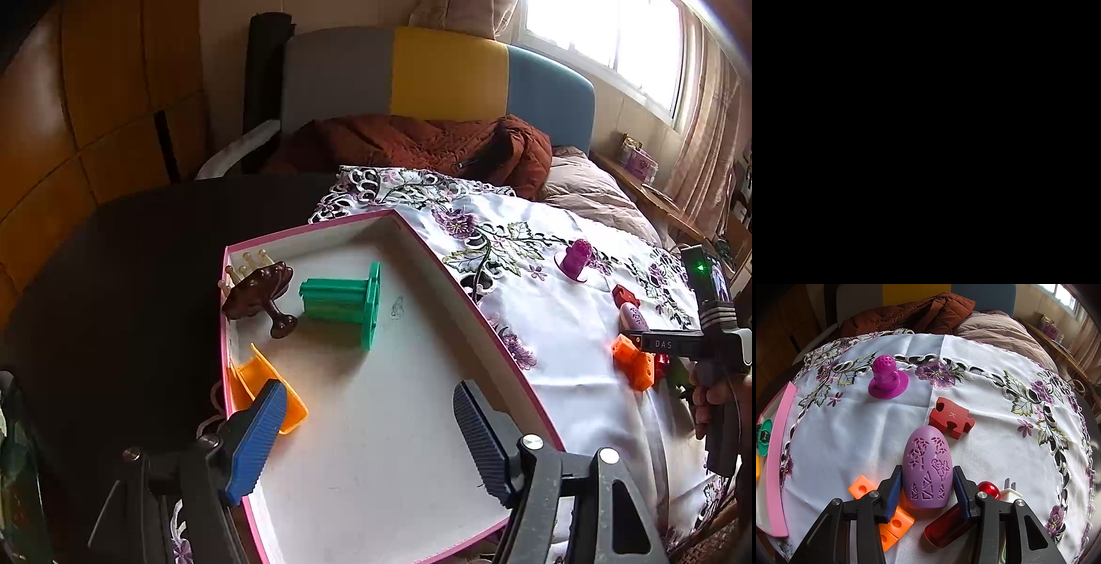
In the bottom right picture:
Find which of the white plug @ column 1010, row 494 and the white tablecloth @ column 863, row 434 lies farther from the camera.
(a) the white tablecloth
(b) the white plug
=> (a) the white tablecloth
Could you work out the distance between the white plug @ column 1010, row 494 and the lilac egg @ column 927, row 467?
(a) 1.8 inches
(b) 3.1 inches
=> (b) 3.1 inches
What's the grasp width for the lilac egg @ column 927, row 467?
(a) 1.0 inches
(b) 1.6 inches
=> (b) 1.6 inches
So how far away from us is the lilac egg @ column 927, row 467 in this picture?
(a) 2.2 inches
(b) 3.8 inches
=> (b) 3.8 inches
